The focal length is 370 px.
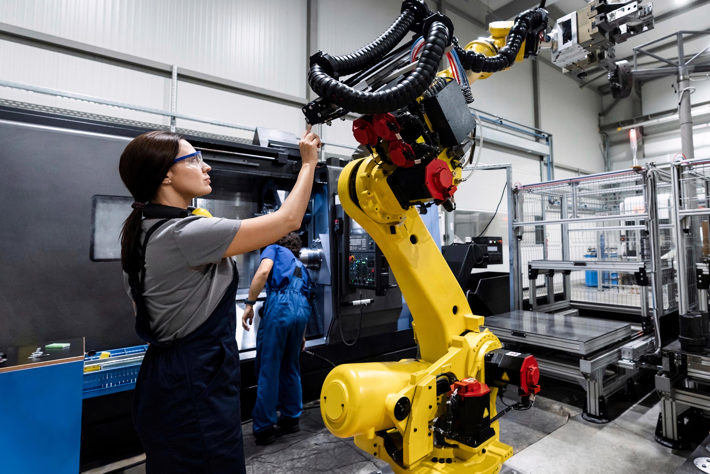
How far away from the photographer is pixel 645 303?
3.46 m

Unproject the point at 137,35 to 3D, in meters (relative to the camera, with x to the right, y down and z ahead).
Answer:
(-2.70, -2.50, 4.54)

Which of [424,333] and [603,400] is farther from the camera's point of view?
[603,400]

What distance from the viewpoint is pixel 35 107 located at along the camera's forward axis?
3.73m

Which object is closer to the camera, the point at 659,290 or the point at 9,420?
the point at 9,420

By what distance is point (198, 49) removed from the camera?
4992 mm

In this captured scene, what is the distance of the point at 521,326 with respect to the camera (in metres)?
3.28

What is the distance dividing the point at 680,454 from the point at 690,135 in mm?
6334

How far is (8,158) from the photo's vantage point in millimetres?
2258

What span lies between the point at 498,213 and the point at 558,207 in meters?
3.79

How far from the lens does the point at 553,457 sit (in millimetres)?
2482

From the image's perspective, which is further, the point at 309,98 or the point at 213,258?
the point at 309,98

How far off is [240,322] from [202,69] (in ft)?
11.8

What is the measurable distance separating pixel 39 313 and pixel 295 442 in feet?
6.33

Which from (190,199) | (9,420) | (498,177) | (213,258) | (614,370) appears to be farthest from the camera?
(498,177)

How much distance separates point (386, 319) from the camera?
149 inches

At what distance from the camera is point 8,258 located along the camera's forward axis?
2242mm

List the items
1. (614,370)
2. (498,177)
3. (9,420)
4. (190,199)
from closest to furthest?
(190,199) < (9,420) < (614,370) < (498,177)

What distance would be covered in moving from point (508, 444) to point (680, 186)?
2488 millimetres

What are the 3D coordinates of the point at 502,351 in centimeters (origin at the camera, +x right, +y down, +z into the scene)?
(73, 56, 181)

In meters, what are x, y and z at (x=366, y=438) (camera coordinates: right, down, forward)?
(0.05, 0.93, 1.70)

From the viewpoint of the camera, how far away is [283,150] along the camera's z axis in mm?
3379

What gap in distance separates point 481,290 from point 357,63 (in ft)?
11.1
